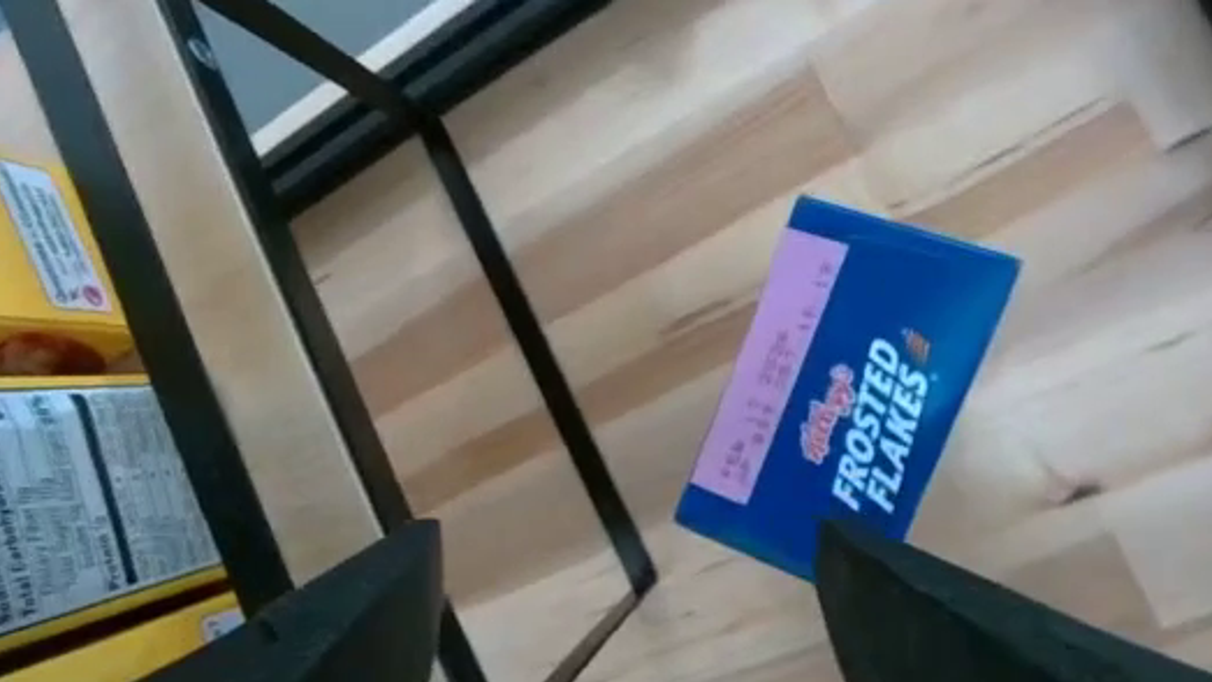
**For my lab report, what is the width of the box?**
0.042 m

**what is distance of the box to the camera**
0.145 m

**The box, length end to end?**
0.071 m

